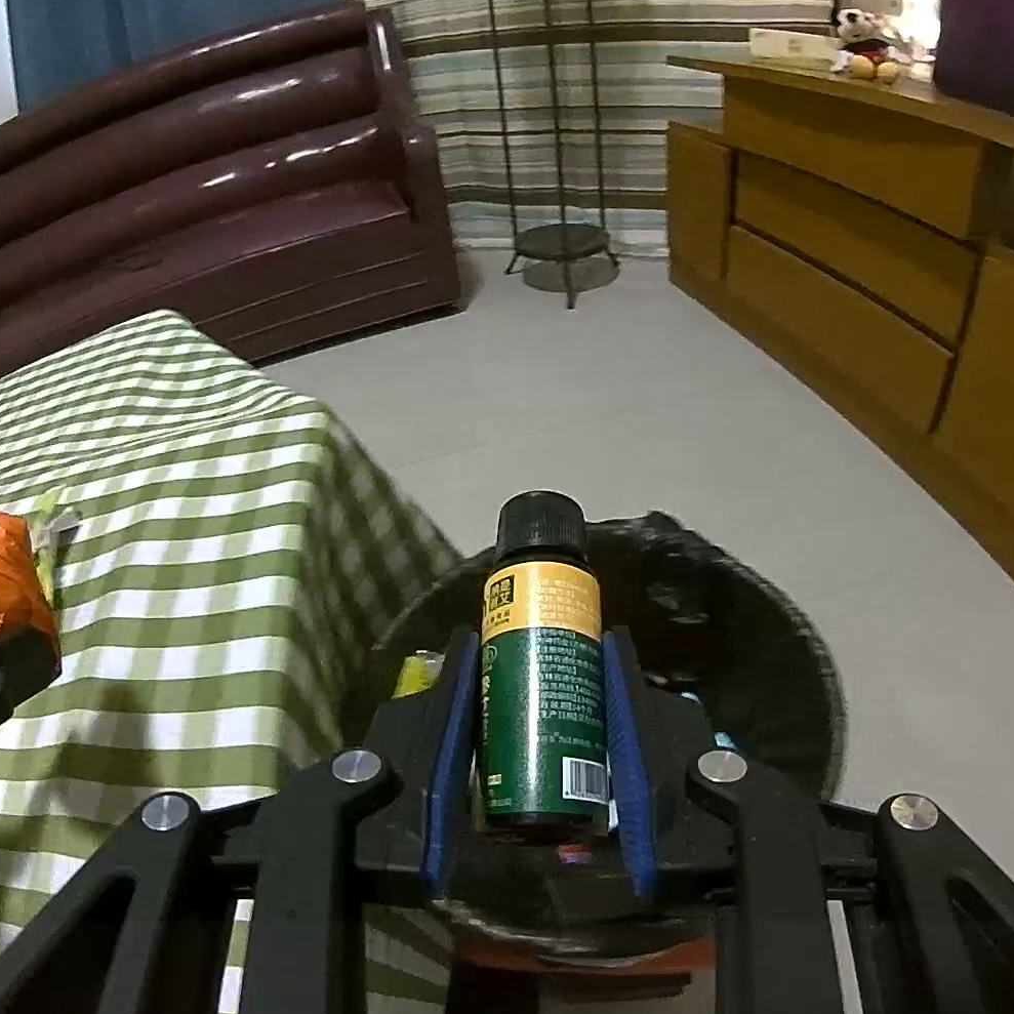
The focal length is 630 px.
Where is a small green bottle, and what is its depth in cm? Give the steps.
Position in the image: (543, 692)
Edges: (481, 666), (604, 662)
Apparent size = sqrt((604 - 481)**2 + (666 - 662)**2) = 123 px
Real size ~ 2.1 cm
Depth = focal length * real size / apparent size = 630 * 2.1 / 123 = 10.8 cm
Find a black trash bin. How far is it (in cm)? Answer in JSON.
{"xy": [748, 641], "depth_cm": 30.5}
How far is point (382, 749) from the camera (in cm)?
8.3
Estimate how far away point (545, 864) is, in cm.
26.1
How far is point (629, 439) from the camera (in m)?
1.22
